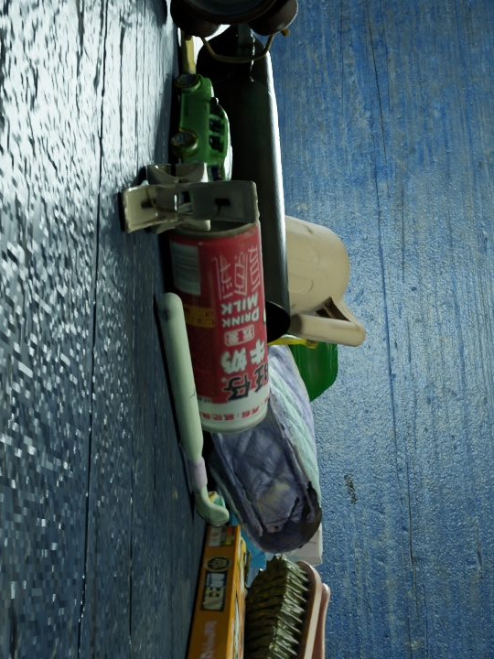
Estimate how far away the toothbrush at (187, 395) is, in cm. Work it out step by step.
Opposite edges: (163, 293), (216, 526)
Physical size across the line of sight ≈ 13.9 cm
Size in the image = √((216 - 163)² + (526 - 293)²) = 239 px
Focal length ≈ 840 px
Depth = focal length · physical size / size in the image = 840 · 13.9 / 239 = 48.9 cm
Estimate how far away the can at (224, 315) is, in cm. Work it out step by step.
Opposite edges: (212, 227), (230, 433)
Physical size across the line of sight ≈ 12.2 cm
Size in the image = √((230 - 212)² + (433 - 227)²) = 207 px
Depth = focal length · physical size / size in the image = 840 · 12.2 / 207 = 49.5 cm
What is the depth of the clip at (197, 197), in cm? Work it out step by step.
Opposite edges: (120, 199), (256, 193)
Physical size across the line of sight ≈ 6.4 cm
Size in the image = √((256 - 120)² + (199 - 193)²) = 136 px
Depth = focal length · physical size / size in the image = 840 · 6.4 / 136 = 39.5 cm
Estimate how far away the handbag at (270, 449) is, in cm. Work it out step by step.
Opposite edges: (268, 346), (286, 552)
Physical size across the line of sight ≈ 17.1 cm
Size in the image = √((286 - 268)² + (552 - 346)²) = 207 px
Depth = focal length · physical size / size in the image = 840 · 17.1 / 207 = 69.4 cm
